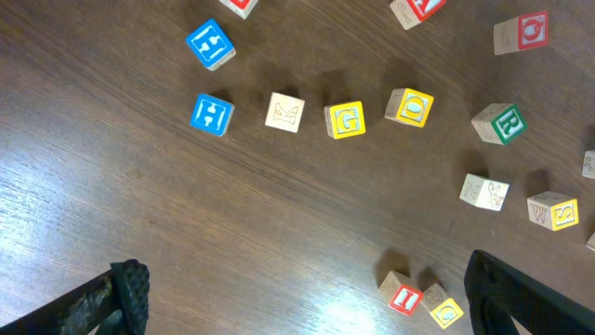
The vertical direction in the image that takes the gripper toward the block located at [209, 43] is up.
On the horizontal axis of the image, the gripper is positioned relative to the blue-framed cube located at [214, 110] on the right.
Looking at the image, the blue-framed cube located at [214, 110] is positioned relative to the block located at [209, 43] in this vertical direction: down.
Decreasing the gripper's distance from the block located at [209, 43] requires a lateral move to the left.
